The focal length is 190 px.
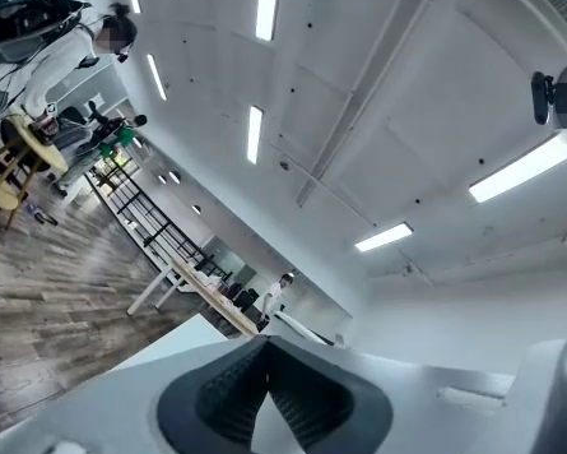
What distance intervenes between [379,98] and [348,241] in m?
2.975

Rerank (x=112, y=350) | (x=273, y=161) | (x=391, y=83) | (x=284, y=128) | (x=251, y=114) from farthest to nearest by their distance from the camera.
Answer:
1. (x=273, y=161)
2. (x=284, y=128)
3. (x=251, y=114)
4. (x=391, y=83)
5. (x=112, y=350)

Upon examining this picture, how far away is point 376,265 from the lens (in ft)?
12.924

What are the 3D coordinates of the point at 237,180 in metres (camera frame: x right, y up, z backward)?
(-1.087, 1.134, -4.521)

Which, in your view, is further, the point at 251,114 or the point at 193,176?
the point at 193,176

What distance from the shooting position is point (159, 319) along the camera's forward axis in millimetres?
1753

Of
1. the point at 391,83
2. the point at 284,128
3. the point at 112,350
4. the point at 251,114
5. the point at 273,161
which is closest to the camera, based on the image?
the point at 112,350

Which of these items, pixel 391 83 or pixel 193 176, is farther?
pixel 193 176

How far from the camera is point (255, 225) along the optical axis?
165.65 inches

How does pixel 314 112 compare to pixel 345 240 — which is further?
pixel 345 240

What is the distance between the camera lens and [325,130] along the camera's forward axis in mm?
2755

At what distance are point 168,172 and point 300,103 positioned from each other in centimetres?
424.4

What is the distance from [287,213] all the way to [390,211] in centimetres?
225.7

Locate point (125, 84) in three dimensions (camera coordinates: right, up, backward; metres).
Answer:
(-3.805, 3.708, -3.350)

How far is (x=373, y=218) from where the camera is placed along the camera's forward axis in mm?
3241

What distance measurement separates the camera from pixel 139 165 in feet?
15.770

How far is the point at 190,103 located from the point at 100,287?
5100mm

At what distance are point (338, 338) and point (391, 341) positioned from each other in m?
1.352

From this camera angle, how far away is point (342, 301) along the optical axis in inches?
156.19

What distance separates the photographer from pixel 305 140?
3.172m

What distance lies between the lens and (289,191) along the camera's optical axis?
4.565 m

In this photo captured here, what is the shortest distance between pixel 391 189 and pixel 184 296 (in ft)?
13.358

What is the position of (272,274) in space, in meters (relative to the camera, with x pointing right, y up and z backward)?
(-0.339, -1.462, -5.763)
